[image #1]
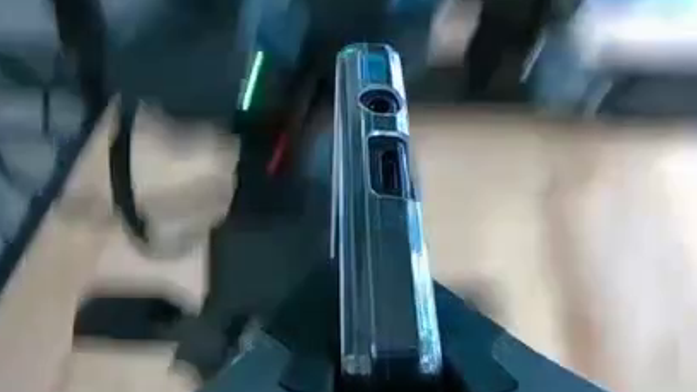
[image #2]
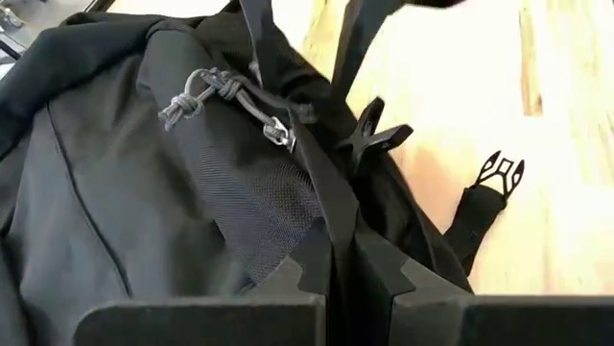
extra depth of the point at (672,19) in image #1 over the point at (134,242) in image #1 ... 161 mm
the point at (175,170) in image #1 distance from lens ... 489 mm
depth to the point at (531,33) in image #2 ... 287 mm
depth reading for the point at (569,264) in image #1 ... 409 mm
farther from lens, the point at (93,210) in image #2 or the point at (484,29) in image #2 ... the point at (484,29) in image #2
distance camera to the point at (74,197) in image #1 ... 470 mm
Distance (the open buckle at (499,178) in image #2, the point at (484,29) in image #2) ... 168 mm
